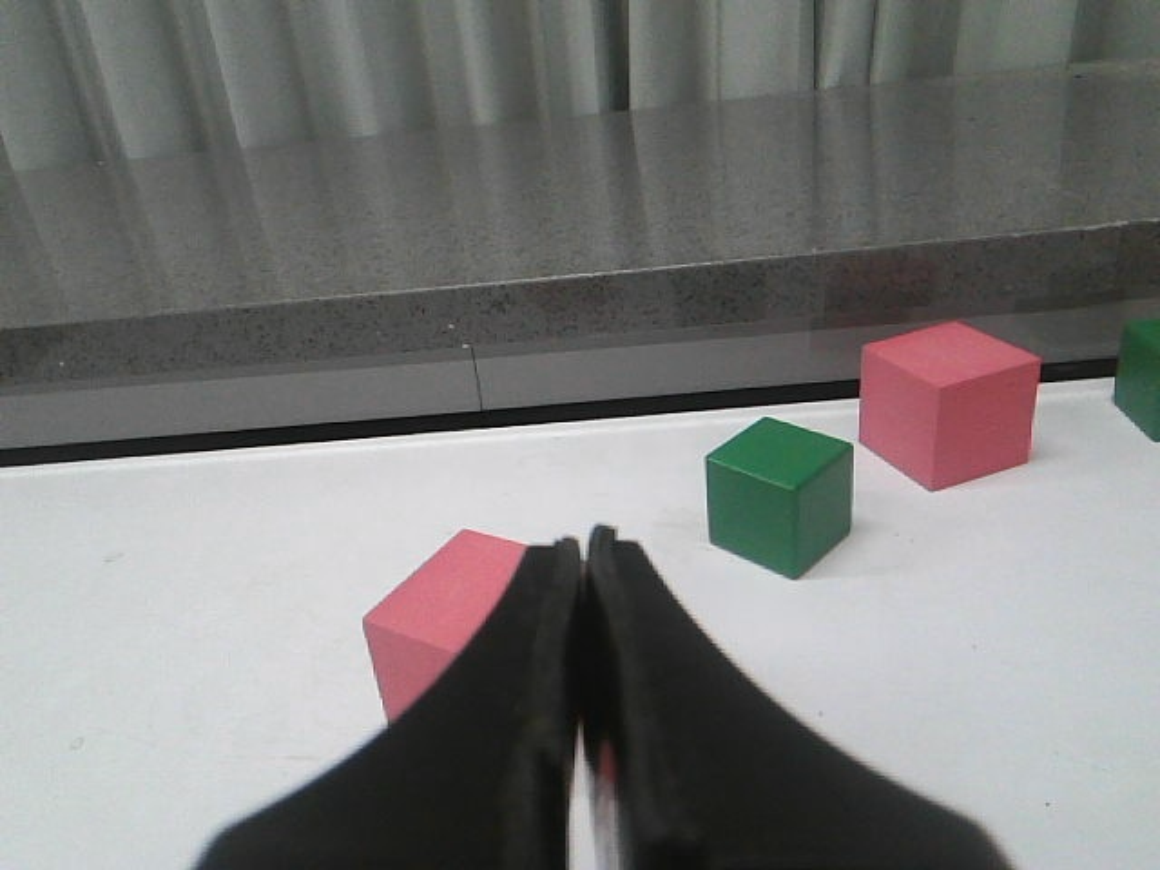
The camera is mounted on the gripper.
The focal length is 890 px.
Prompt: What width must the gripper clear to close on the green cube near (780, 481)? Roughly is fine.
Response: 66 mm

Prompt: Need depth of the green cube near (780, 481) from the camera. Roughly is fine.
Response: 387 mm

